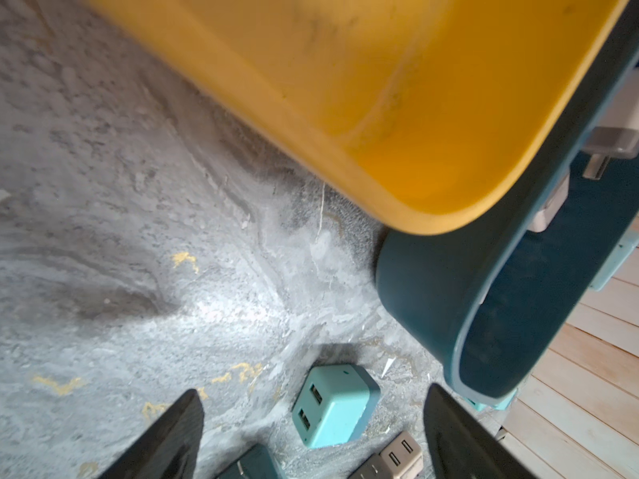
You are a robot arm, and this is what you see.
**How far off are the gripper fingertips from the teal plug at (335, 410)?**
7.6 cm

